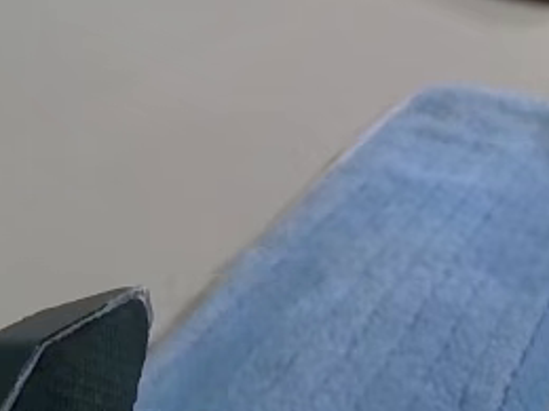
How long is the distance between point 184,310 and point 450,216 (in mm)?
118

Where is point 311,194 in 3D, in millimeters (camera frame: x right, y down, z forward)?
(15, -4, 335)

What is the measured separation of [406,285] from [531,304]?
0.148ft

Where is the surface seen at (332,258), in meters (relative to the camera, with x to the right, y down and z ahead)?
(0.020, 0.018, 0.287)

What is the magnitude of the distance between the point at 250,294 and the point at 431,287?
62 millimetres

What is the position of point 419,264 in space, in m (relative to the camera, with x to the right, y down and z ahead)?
(0.051, 0.021, 0.289)

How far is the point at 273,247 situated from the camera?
11.60 inches

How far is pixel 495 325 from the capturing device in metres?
0.266

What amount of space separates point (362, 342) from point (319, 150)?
145mm

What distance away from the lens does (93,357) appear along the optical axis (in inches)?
3.42

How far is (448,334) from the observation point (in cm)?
25.9

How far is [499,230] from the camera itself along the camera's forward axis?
12.59 inches

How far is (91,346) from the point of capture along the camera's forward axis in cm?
8.7

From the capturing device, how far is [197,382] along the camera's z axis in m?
0.227

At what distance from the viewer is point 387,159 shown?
0.367 meters

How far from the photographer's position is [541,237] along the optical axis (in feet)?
1.052
